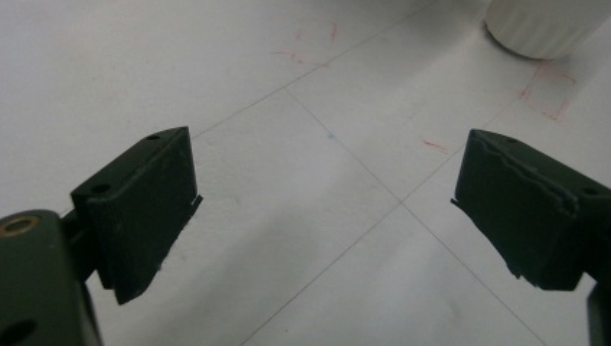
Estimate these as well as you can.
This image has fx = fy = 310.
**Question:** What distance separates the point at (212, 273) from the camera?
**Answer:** 0.131 metres.

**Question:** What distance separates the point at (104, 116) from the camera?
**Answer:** 0.164 metres.

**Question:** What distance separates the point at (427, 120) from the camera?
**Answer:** 0.180 metres.

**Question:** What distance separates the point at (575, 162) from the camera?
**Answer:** 0.173 metres.

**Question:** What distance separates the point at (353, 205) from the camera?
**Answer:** 0.151 metres.

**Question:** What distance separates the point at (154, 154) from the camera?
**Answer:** 0.076 metres.

